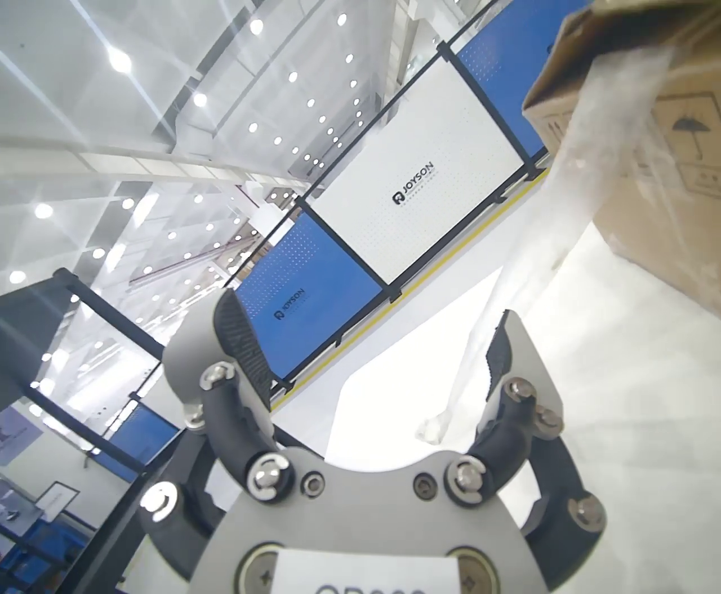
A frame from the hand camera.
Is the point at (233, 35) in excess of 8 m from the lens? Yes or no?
No
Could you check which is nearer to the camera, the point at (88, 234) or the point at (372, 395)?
point at (372, 395)
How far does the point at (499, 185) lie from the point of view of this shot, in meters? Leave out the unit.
2.1
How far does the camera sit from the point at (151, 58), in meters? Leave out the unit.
4.2
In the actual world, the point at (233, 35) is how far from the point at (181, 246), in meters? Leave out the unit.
4.4
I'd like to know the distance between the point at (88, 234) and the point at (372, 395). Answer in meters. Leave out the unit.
6.9
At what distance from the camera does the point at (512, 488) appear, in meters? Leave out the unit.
0.2
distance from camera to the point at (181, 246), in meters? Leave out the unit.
6.0
